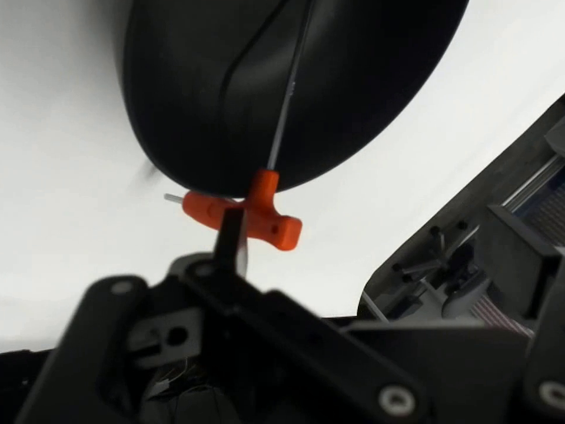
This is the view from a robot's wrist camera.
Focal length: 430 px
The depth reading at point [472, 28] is 33.4cm.
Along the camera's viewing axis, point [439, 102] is 38.1cm out.
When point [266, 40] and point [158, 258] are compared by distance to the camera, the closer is point [266, 40].
